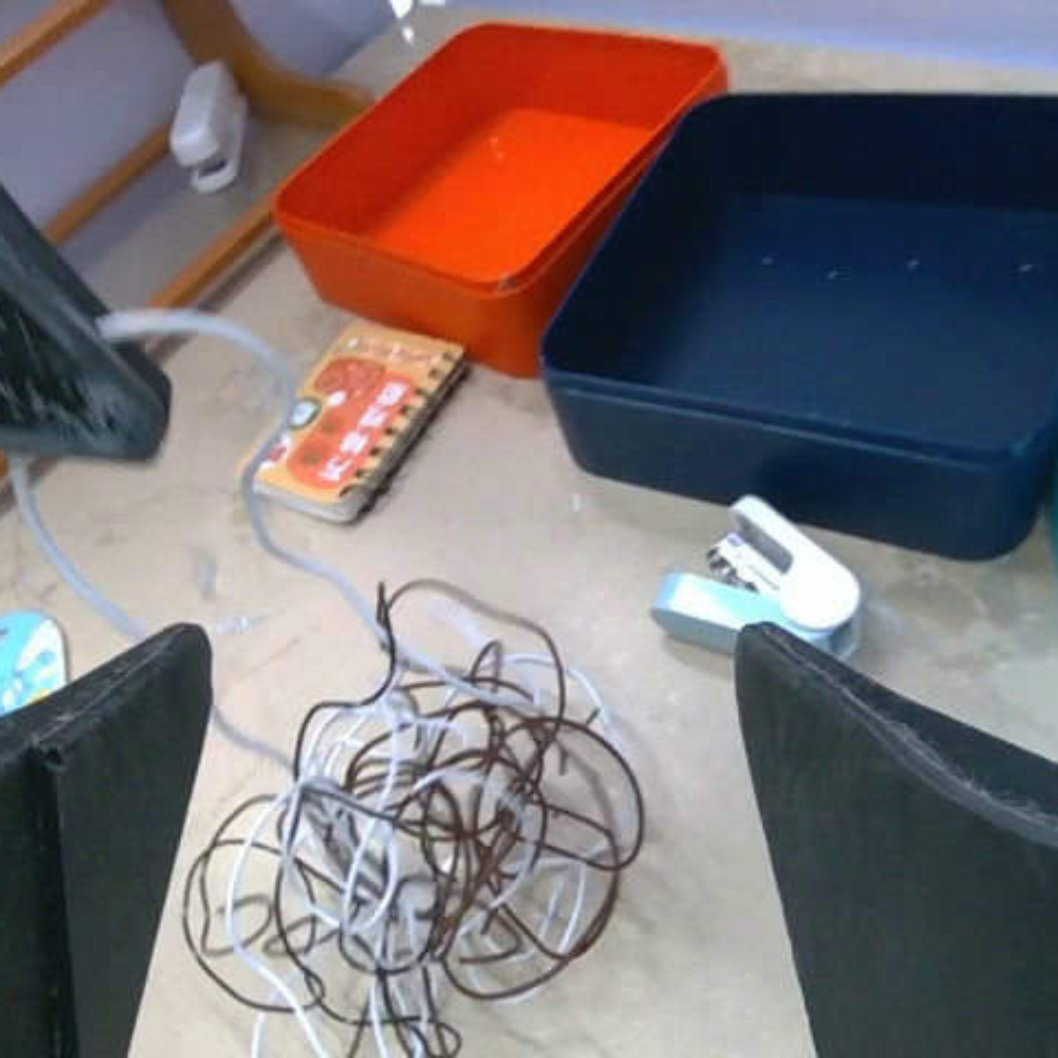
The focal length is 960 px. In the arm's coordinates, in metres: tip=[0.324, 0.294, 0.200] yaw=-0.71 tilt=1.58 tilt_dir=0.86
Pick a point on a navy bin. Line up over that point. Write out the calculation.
Navy bin: pixel (810, 347)
Where the gripper would land: (676, 971)
Offset right in the picture ≈ 0.090 m
Offset up in the picture ≈ 0.244 m
Picture right, in the arm's axes = (cos(yaw), sin(yaw)) = (cos(-0.71), sin(-0.71)) = (0.758, -0.652)
Picture up, in the arm's axes = (-sin(yaw), cos(yaw)) = (0.652, 0.758)
Move = offset right × picture right + offset up × picture up = 0.090 × (0.758, -0.652) + 0.244 × (0.652, 0.758) = (0.227, 0.126) m
New position = tip + move = (0.324, 0.294) + (0.227, 0.126) = (0.551, 0.420) m
Length of the move = √(0.227² + 0.126²) = 0.260 m
Lined up before moving (within 0.02 m)? 0.260 ≥ 0.02, so no
